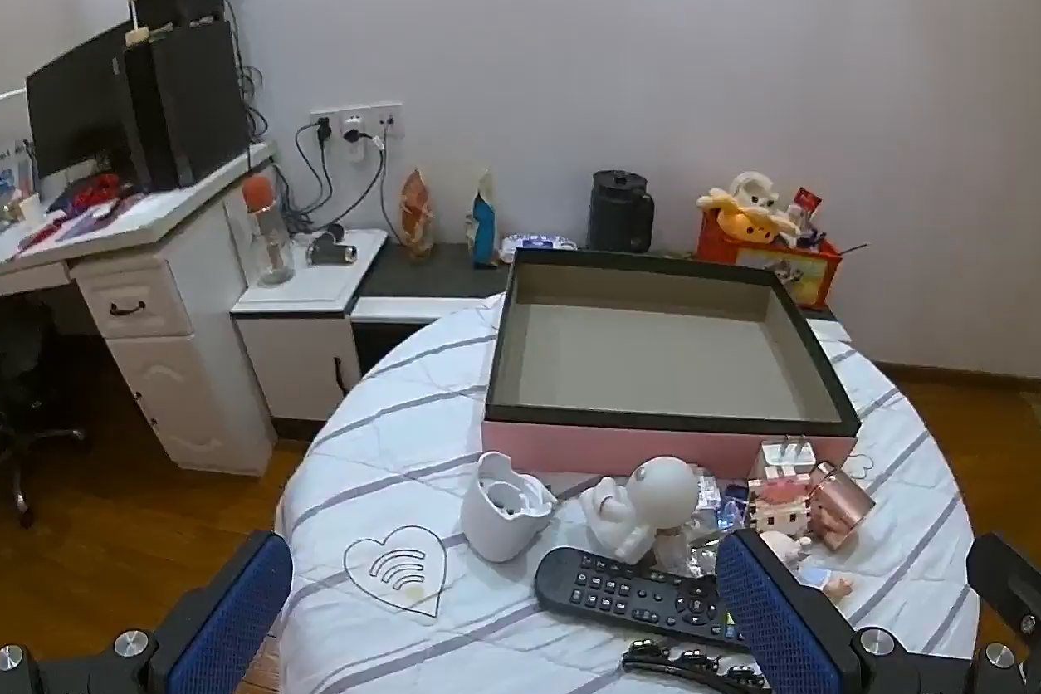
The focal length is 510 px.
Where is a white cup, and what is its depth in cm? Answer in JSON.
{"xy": [504, 517], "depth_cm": 28.5}
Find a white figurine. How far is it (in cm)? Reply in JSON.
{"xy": [649, 505], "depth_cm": 28.0}
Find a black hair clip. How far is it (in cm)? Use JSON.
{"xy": [695, 671], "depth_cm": 23.8}
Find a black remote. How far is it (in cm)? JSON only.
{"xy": [637, 592], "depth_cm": 27.6}
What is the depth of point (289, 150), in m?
1.17
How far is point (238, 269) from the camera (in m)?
1.08
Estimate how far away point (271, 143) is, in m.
1.16
